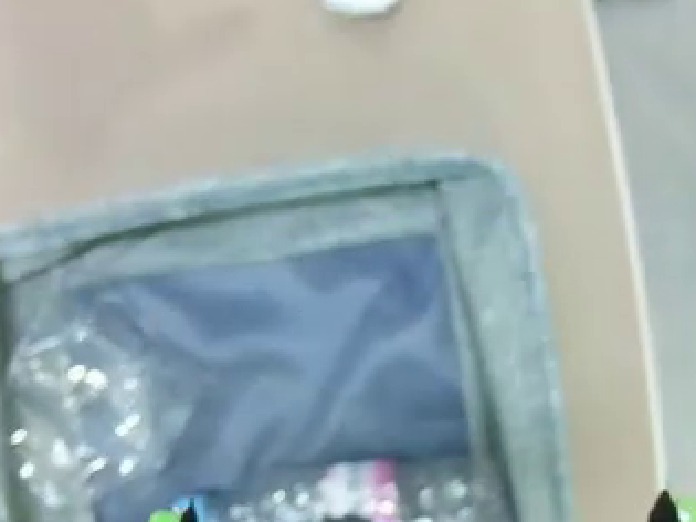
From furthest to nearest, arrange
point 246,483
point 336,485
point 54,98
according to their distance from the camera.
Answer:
point 54,98
point 246,483
point 336,485

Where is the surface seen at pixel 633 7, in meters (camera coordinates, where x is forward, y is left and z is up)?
(1.420, -0.533, 0.483)

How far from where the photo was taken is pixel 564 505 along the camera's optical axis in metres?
0.357

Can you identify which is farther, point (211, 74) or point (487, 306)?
point (211, 74)

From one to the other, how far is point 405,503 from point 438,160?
0.165 m

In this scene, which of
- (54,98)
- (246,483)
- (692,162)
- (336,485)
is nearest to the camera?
(336,485)

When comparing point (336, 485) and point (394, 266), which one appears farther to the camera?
point (394, 266)

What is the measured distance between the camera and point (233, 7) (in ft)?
1.508

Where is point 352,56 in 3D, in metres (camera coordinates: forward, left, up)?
(0.459, -0.002, 0.118)

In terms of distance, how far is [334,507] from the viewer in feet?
1.245

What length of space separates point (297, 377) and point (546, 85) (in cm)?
22.1

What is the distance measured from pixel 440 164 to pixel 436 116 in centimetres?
7.9

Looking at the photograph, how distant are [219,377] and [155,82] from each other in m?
0.172

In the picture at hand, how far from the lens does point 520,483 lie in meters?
0.378

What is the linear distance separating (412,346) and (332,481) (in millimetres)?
87

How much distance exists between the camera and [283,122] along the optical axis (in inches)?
17.87

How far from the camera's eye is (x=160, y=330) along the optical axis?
1.424 ft

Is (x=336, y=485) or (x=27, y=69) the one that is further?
(x=27, y=69)

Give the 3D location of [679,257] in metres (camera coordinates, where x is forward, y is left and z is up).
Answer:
(1.379, -0.595, 0.012)

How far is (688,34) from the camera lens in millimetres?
1421

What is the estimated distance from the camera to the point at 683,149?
4.587ft

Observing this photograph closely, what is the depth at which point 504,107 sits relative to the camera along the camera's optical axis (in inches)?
18.06

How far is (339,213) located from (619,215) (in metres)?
0.164
